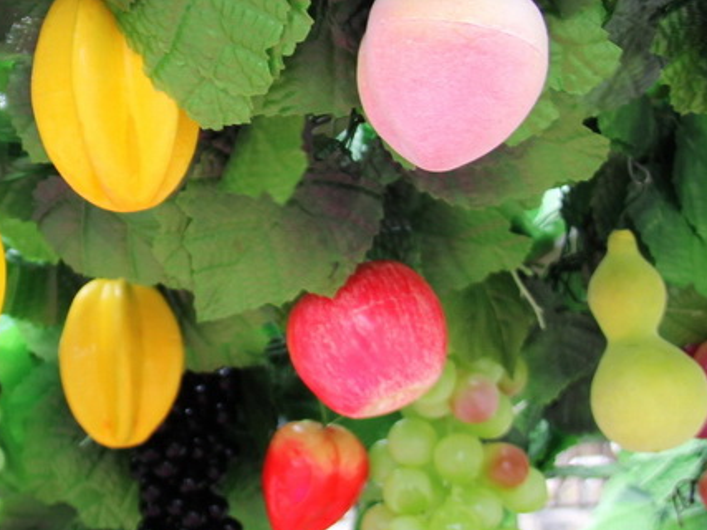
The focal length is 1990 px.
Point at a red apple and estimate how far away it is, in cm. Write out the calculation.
Position in the image: (370, 340)
Edge pixels: (300, 375), (441, 305)
Size in pixels = √((441 − 300)² + (375 − 305)²) = 157 px
Physical size ≈ 8.0 cm
Distance from the camera = focal length × physical size ÷ size in pixels = 1990 × 8.0 ÷ 157 = 101.4 cm
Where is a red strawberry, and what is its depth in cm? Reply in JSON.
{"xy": [312, 477], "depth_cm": 112.5}
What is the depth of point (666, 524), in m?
1.368
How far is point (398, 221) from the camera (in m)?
1.065
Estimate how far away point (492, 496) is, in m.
1.161
